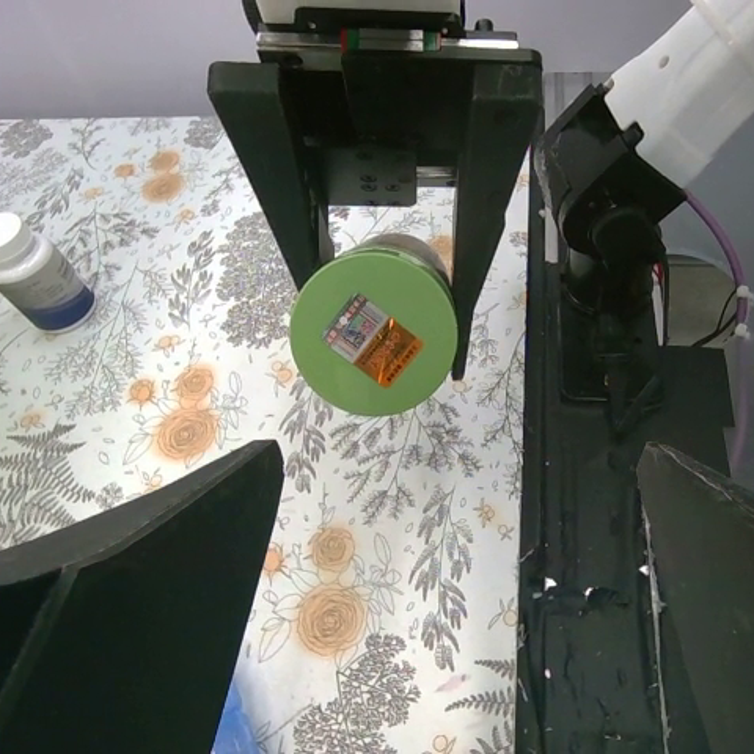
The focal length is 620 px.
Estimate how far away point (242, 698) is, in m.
0.333
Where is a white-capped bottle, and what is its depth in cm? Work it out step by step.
Position in the image: (24, 266)
Opposite edges: (6, 296), (54, 246)
Apparent span = √((54 − 6)² + (296 − 246)²) = 69 px
Actual span ≈ 4.9 cm
Distance from the camera = focal length × actual span ÷ apparent span = 620 × 4.9 ÷ 69 = 44.0 cm
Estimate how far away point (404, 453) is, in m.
0.410
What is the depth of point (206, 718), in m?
0.109
